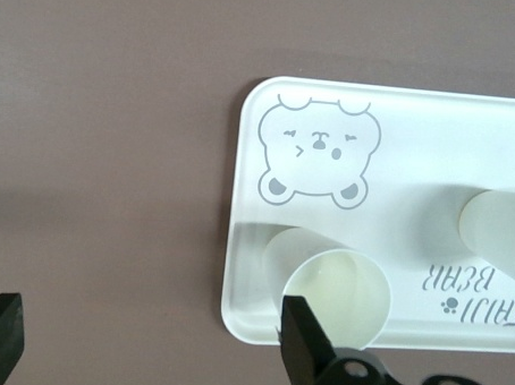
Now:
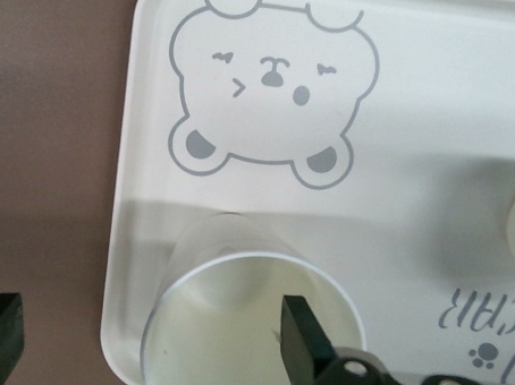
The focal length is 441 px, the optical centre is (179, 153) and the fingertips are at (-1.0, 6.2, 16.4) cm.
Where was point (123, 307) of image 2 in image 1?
[231, 291]
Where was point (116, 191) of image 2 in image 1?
[231, 218]
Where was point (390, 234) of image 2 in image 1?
[391, 234]
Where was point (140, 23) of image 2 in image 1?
[244, 117]
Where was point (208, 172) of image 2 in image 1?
[282, 203]
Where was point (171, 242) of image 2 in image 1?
[261, 247]
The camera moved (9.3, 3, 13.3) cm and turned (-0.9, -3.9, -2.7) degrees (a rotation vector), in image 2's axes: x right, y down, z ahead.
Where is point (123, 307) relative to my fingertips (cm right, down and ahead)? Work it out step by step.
In image 1: (231, 291)
Lens distortion: small
With the camera's turn undone = (231, 291) rotated by (0.9, 3.9, 2.7) degrees = (255, 288)
Disparity in x = 255 - 123 = 132 px
Pixels from centre = 255 - 179 = 76 px
Depth = (focal length × move right - pixels from centre × move ahead) / disparity = (441 × 9.3 - 76 × 13.3) / 132 = (4101.3 - 1010.8) / 132 = 3090.5 / 132 = 23.4 cm
Right of the camera = (x - centre x) × depth / focal length = (123 - 179) × 23.4 / 441 = -3.0 cm
Down from the camera = (y - centre y) × depth / focal length = (307 - 153) × 23.4 / 441 = 8.2 cm
From the fingertips = (right, down, depth) - fingertips = (-3.0, 8.2, 23.4) - (-1.0, 6.2, 16.4) = (-2.0, 2.0, 7.0) cm
Between the fingers? no
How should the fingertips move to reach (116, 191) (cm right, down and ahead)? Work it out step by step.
In image 1: (231, 218)
Lens distortion: small
With the camera's turn undone = (231, 218) rotated by (0.9, 3.9, 2.7) degrees = (259, 215)
Disparity in x = 259 - 116 = 143 px
Pixels from centre = 259 - 179 = 80 px
Depth = (focal length × move right - pixels from centre × move ahead) / disparity = (441 × 9.3 - 80 × 13.3) / 143 = (4101.3 - 1064) / 143 = 3037.3 / 143 = 21.2 cm
Right of the camera = (x - centre x) × depth / focal length = (116 - 179) × 21.2 / 441 = -3.0 cm
Down from the camera = (y - centre y) × depth / focal length = (191 - 153) × 21.2 / 441 = 1.8 cm
From the fingertips = (right, down, depth) - fingertips = (-3.0, 1.8, 21.2) - (-1.0, 6.2, 16.4) = (-2.0, -4.4, 4.8) cm
Between the fingers? no
